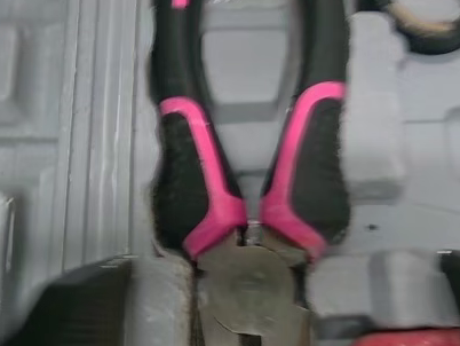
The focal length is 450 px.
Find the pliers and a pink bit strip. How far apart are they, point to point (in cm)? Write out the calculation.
Pliers: at (253, 312), depth ≈ 10.7 cm
Pink bit strip: at (224, 217), depth ≈ 11.1 cm
Difference in the image plane ≈ 2.4 cm
Depth difference = 11.1 − 10.7 = 0.4 cm
Straight-line distance = √(difference in the image plane² + depth difference²) = √(2.4² + 0.4²) = 2.4 cm
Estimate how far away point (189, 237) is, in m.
0.111
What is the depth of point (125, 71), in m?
0.131
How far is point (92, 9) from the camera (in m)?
0.136
